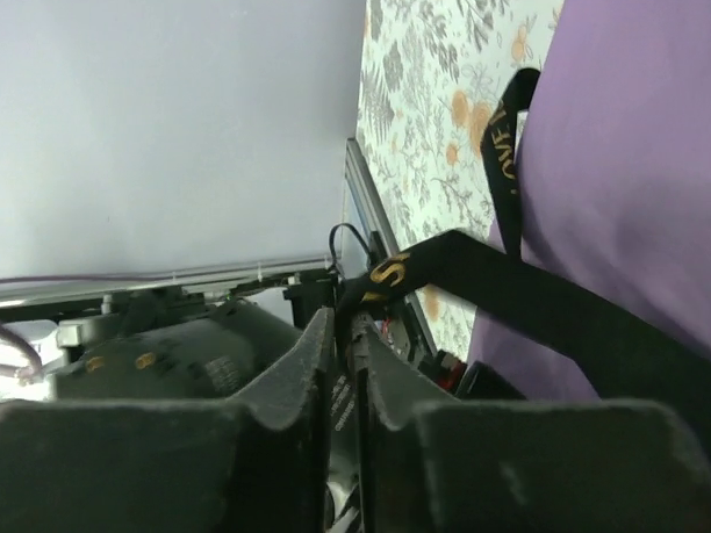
depth of point (x=393, y=503):
2.4 inches
point (x=639, y=157) vs point (x=115, y=110) closest:
point (x=639, y=157)
farther target (point (x=97, y=192), point (x=60, y=36)):
point (x=97, y=192)
point (x=225, y=155) z distance from camera:
29.6 inches
measured distance point (x=468, y=35) to point (x=393, y=503):
13.6 inches
lens-to-point (x=468, y=35) distance:
13.0 inches
3D dist point (x=225, y=155) to point (x=639, y=157):
27.5 inches
range point (x=97, y=192) to point (x=115, y=110):
6.1 inches
